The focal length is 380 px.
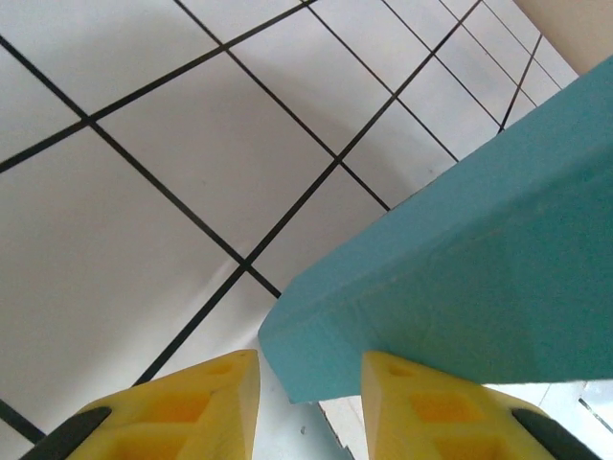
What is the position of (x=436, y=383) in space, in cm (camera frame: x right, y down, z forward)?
(2.5, 2.9, 7.3)

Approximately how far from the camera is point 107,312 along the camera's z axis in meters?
0.151

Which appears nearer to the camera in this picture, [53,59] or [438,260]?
[438,260]

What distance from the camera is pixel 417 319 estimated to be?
0.255ft

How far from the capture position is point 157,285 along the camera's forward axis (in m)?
0.164

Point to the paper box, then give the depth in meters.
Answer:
(460,287), 0.067 meters

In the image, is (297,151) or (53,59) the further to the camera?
(297,151)

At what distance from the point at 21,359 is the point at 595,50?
2.426 feet

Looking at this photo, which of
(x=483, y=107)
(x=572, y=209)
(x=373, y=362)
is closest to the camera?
(x=572, y=209)

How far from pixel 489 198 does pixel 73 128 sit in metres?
0.179

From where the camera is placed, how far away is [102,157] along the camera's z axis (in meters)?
0.173

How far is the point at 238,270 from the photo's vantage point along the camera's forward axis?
0.604 feet

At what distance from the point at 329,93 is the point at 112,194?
163 millimetres

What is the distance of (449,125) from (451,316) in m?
0.295

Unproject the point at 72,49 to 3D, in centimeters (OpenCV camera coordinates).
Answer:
(-11.5, -9.1, 18.6)

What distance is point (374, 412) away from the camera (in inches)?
3.10

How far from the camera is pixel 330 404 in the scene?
0.180 metres

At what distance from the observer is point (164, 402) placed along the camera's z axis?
70 millimetres
